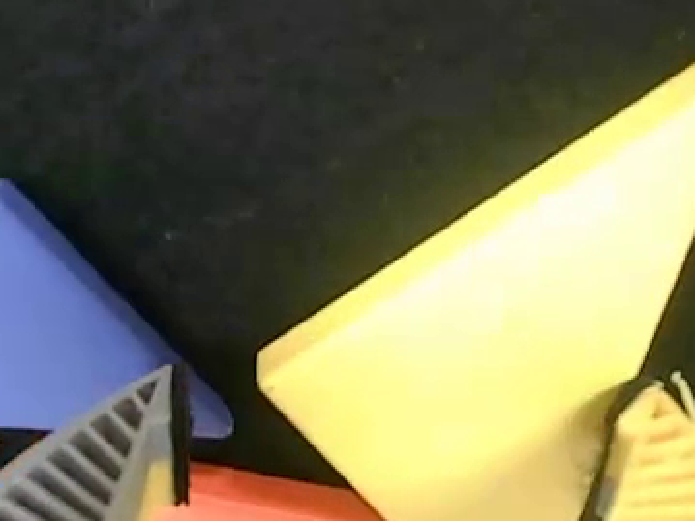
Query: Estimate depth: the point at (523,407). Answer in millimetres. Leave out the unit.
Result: 129
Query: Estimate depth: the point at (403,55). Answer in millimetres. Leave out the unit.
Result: 109
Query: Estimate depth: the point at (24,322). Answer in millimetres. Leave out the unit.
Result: 117
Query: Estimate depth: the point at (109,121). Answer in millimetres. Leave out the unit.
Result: 110
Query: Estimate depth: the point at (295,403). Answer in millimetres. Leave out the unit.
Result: 124
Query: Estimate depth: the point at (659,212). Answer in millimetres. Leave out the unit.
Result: 117
